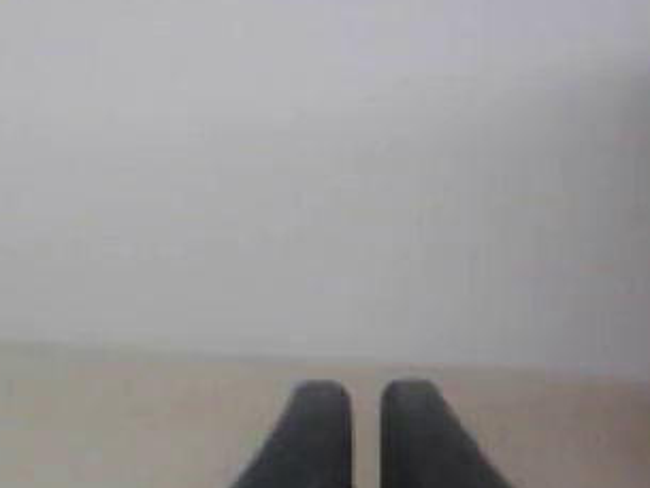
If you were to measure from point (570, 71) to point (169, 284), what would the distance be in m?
0.297

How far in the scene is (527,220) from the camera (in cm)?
68.3

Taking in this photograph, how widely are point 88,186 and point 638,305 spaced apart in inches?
14.68

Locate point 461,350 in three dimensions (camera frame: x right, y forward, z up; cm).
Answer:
(9.4, 71.8, -7.3)

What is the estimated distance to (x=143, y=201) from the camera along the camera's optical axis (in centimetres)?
69.0

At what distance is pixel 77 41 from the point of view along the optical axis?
2.155 ft

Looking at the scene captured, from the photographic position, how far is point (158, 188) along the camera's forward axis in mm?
687

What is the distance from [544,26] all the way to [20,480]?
397mm

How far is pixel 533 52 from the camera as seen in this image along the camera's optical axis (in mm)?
643

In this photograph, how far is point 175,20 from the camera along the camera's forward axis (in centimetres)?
64.8

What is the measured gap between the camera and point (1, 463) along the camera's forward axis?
0.576 m

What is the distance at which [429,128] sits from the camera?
664mm

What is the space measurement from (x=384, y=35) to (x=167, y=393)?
10.22 inches

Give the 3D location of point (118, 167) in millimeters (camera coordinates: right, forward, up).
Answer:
(-133, 683, 50)

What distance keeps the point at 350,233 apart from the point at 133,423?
7.22 inches

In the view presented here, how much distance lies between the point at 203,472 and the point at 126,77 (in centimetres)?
25.1

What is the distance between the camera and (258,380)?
26.73 inches

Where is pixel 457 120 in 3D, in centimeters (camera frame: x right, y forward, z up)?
(8.4, 66.1, 7.9)
